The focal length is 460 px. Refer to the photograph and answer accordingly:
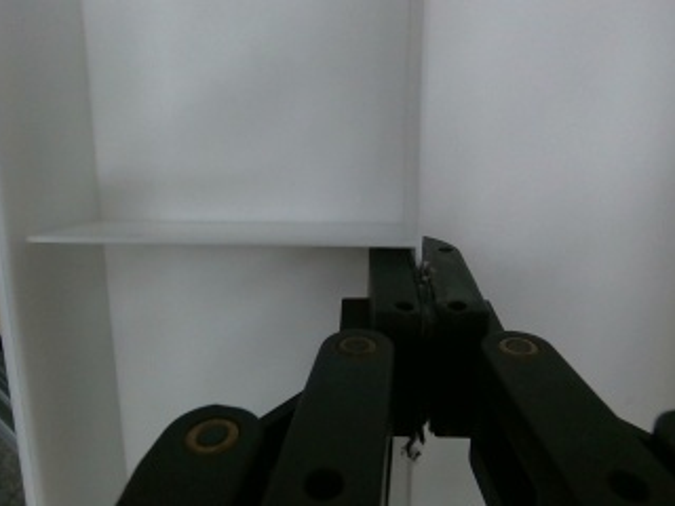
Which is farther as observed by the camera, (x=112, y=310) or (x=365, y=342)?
(x=112, y=310)

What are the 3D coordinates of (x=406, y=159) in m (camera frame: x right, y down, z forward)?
(0.018, -0.025, 0.119)

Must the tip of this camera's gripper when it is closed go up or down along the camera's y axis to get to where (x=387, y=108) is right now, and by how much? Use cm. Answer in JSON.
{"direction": "up", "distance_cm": 4.7}

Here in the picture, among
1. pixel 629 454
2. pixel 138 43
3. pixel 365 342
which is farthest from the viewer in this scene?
pixel 138 43

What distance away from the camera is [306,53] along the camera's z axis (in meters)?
0.12

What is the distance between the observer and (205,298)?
0.13 meters

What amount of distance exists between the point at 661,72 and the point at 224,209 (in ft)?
0.40

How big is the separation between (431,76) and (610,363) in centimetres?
9.5

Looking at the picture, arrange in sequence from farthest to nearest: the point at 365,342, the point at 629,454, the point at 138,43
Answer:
the point at 138,43 → the point at 365,342 → the point at 629,454

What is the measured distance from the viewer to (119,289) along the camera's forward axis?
128 mm

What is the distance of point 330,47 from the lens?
12.3cm

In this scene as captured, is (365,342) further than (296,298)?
No

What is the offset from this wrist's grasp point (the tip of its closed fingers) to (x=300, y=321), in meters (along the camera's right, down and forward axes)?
(-0.028, 0.011, 0.013)

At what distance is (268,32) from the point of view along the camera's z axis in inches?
4.87

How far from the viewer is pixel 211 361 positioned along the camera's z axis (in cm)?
13.2

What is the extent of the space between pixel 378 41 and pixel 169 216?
0.227 ft

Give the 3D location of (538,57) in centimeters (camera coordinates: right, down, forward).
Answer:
(5.4, -5.2, 11.8)

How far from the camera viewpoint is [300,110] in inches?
5.02

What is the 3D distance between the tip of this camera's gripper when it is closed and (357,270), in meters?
0.01

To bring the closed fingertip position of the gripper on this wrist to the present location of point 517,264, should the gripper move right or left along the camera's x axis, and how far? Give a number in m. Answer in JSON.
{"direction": "right", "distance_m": 0.031}

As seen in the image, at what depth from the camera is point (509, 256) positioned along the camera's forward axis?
0.13 meters

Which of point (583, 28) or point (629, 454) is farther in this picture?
point (583, 28)

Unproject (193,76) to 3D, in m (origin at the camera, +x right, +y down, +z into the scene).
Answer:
(-0.039, -0.048, 0.128)

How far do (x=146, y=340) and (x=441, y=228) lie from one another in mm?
88

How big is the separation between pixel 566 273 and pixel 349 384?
8.1 cm

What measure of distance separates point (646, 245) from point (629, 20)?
0.199 ft

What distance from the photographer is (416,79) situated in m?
0.11
